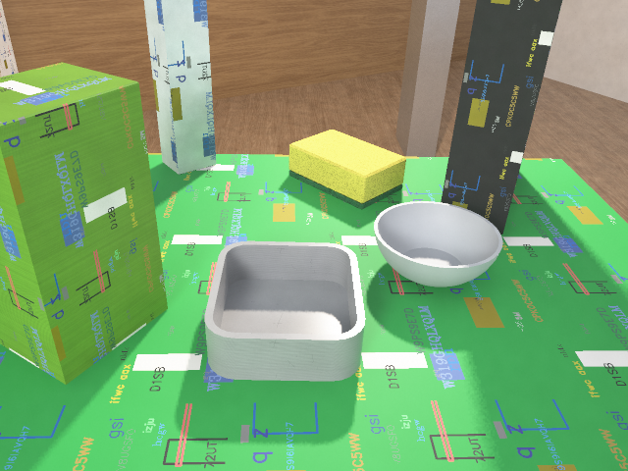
Say which is more distant from the camera: the bowl seen at x=437, y=242 or the spot at pixel x=394, y=199.
a: the spot at pixel x=394, y=199
b: the bowl seen at x=437, y=242
=> a
From this vantage point, how far off is the tray seen at x=286, y=305?
a: 0.694 m
b: 0.422 m
=> b
How far are the tray seen at x=286, y=305 and the sponge seen at x=346, y=168 from each other?
a: 0.021 m
b: 0.185 m
c: 0.043 m
d: 0.089 m
=> b
